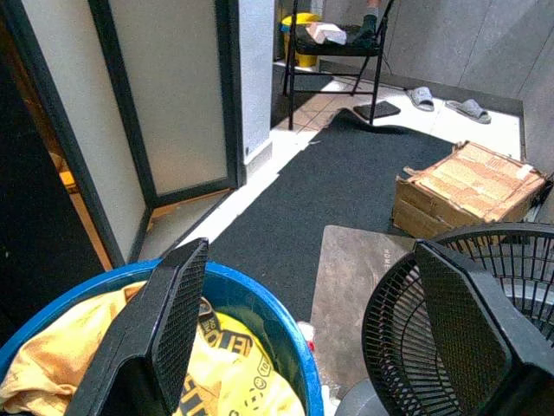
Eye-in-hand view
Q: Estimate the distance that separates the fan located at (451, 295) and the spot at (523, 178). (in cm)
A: roughly 116.8 cm
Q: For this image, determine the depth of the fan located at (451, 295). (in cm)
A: Roughly 8.8 cm from the viewpoint.
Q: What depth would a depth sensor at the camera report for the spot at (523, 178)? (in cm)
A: Looks like 103.1 cm.
